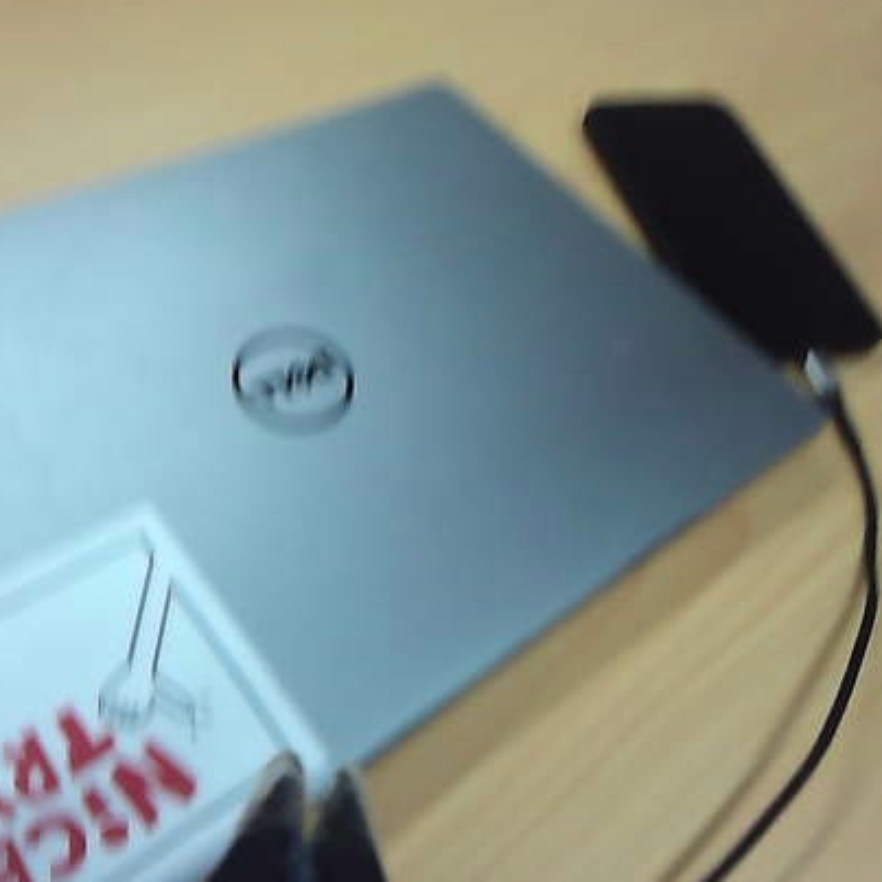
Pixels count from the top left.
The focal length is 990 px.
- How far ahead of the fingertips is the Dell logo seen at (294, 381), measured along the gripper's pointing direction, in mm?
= 224
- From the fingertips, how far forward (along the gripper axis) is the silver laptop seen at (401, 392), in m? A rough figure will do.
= 0.23
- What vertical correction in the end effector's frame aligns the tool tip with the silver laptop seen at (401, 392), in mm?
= down 75
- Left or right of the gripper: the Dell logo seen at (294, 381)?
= left
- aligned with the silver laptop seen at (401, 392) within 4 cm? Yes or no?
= No.
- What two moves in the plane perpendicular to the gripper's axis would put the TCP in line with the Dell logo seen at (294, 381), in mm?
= left 30 and down 69
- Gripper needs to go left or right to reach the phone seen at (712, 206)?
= right
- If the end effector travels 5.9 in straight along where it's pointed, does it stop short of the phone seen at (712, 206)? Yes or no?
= Yes.
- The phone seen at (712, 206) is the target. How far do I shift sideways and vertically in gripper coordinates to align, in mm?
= right 141 and down 55
